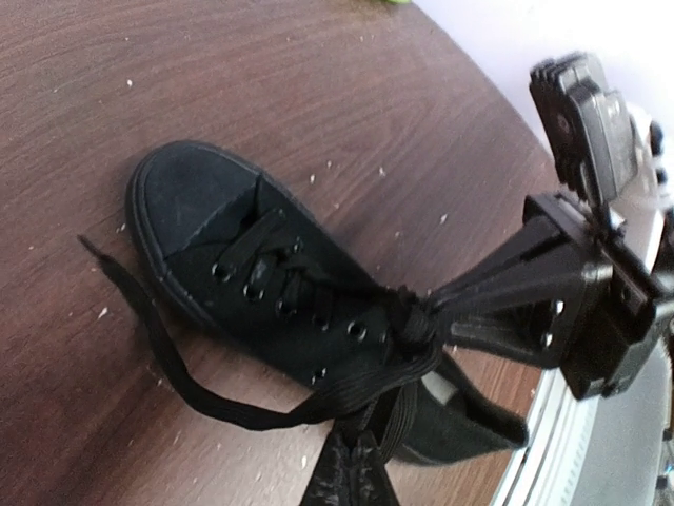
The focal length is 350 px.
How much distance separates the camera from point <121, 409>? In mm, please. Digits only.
137
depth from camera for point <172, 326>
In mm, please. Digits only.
165
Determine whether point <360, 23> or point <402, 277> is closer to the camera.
point <402, 277>
